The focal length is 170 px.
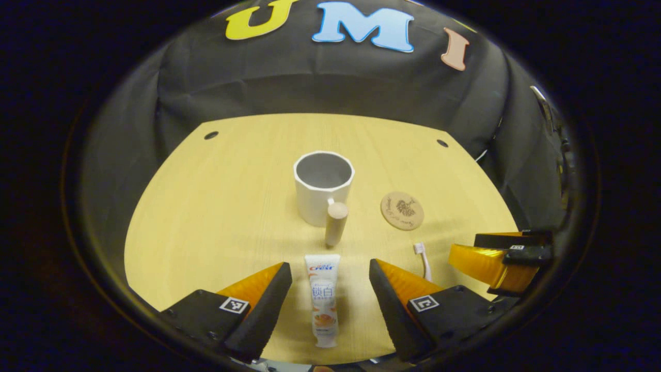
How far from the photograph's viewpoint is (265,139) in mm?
452

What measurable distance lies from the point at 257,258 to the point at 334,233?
133mm

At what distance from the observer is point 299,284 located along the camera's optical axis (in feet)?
0.670

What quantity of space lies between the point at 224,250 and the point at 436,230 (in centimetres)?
40.3

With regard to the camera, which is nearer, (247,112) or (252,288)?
(252,288)

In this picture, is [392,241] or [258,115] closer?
[392,241]

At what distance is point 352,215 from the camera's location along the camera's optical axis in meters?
0.299

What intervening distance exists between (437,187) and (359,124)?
0.389 metres

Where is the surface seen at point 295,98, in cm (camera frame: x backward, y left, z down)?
(-58.6, 14.8, -44.3)

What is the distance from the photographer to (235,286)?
84 millimetres

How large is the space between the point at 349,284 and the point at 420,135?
0.662m

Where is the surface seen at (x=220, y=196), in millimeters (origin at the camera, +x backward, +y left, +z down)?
(-294, 230, 12)

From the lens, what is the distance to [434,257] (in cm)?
24.3

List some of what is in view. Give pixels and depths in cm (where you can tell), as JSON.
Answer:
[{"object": "table", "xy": [216, 207], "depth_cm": 27.3}, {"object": "round coaster", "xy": [403, 210], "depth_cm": 30.8}, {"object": "white cup", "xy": [323, 187]}, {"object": "toothpaste", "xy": [321, 299]}]

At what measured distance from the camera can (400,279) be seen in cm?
9.8

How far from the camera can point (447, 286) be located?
19.7cm

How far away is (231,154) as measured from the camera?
1.279 feet

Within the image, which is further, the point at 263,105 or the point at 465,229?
the point at 263,105
